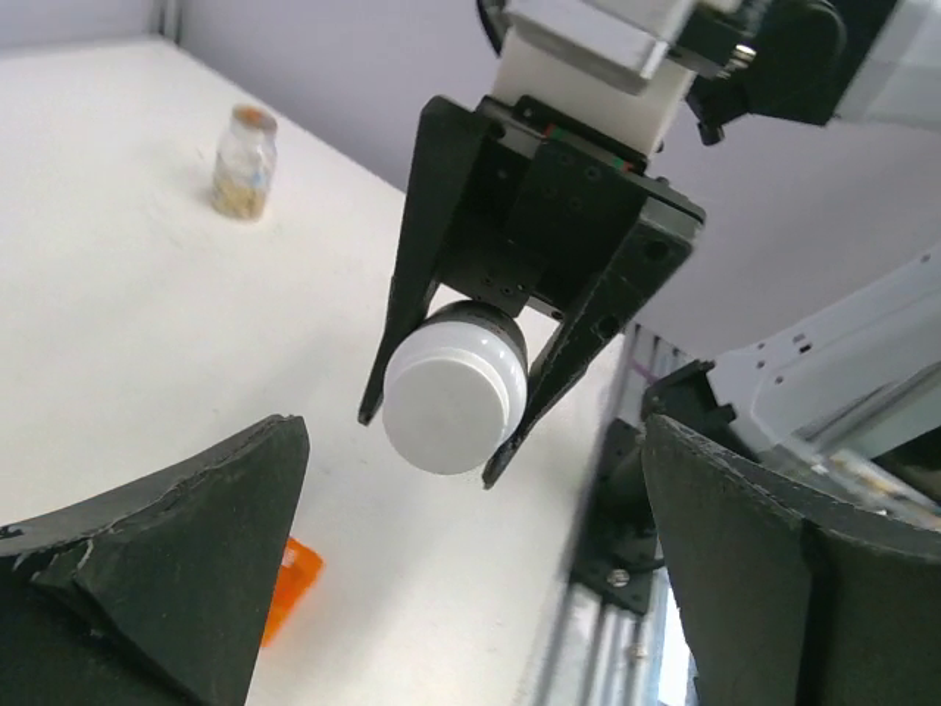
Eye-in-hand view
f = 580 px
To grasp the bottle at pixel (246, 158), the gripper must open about 50 millimetres.
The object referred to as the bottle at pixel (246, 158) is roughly 101 millimetres long.
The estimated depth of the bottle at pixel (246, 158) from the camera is 515 millimetres.
